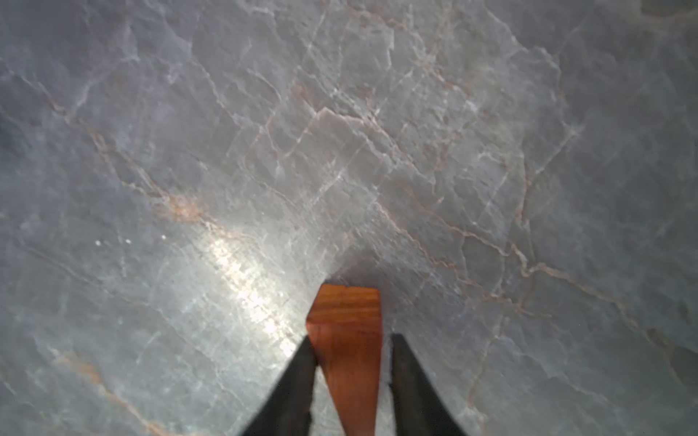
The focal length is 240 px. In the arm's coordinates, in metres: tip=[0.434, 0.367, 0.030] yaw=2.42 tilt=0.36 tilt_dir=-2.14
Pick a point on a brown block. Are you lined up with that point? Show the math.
Brown block: pixel (345, 321)
Spot straight below the gripper: (350, 353)
Gap right in the image ≈ -0.002 m
Gap up in the image ≈ 0.017 m
Image right, in the arm's axes = (cos(yaw), sin(yaw)) = (cos(2.42), sin(2.42)) = (-0.751, 0.661)
Image up, in the arm's axes = (-sin(yaw), cos(yaw)) = (-0.661, -0.751)
Move = gap right × image right + gap up × image up = -0.002 × (-0.751, 0.661) + 0.017 × (-0.661, -0.751) = (-0.010, -0.014) m
New position = tip + move = (0.434, 0.367) + (-0.010, -0.014) = (0.424, 0.353) m
Length of the move = √((-0.010)² + (-0.014)²) = 0.017 m
Lined up (within 0.02 m)? 0.017 < 0.02, so yes
